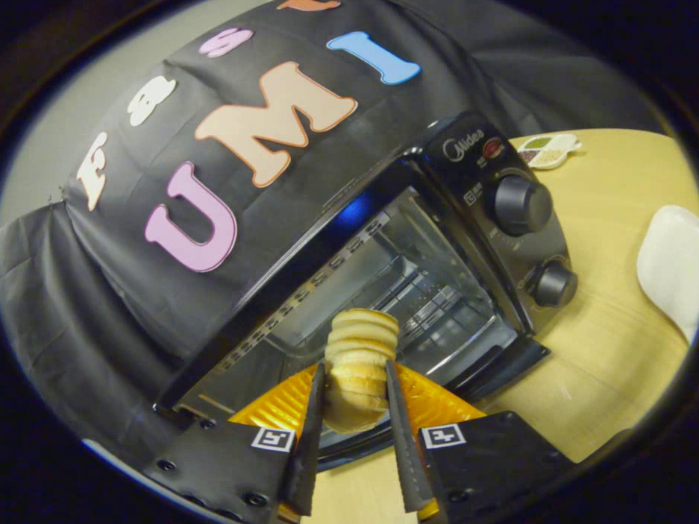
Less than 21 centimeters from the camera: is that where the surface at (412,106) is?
no
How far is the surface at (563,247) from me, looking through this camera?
12.7 centimeters
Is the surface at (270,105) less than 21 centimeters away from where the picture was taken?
no
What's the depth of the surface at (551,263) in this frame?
12.8 centimeters
